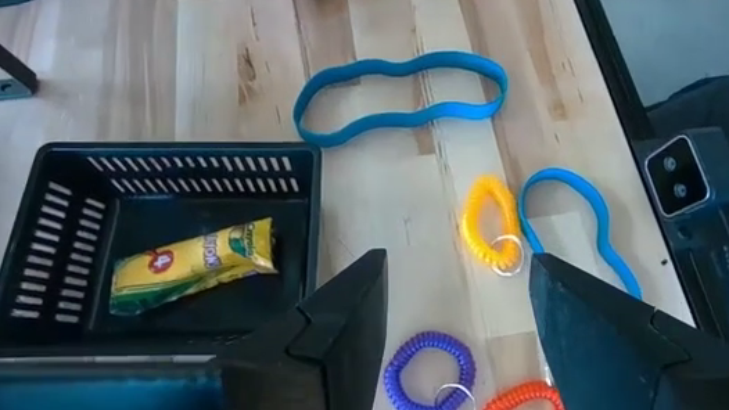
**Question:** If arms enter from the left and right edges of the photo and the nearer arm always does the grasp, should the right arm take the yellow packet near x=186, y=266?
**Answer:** no

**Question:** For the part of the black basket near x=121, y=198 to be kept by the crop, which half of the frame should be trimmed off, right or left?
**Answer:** right

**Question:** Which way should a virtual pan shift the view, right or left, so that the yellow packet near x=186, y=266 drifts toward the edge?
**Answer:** right

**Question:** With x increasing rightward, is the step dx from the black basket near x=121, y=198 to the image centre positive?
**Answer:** yes

